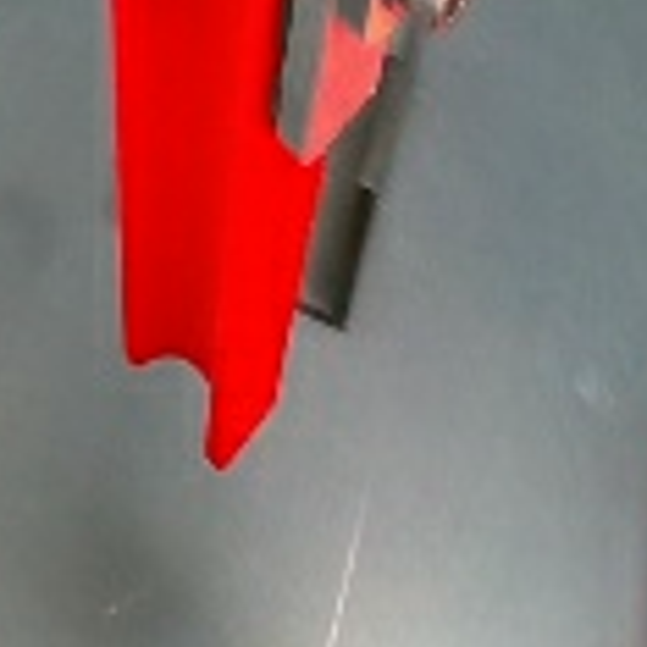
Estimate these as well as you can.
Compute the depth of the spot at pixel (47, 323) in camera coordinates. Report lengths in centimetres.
36.1

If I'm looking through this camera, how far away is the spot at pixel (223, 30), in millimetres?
159

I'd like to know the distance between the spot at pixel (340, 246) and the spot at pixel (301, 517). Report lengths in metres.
0.093

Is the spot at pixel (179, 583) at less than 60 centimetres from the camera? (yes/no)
Yes

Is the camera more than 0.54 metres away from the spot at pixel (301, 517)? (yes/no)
No

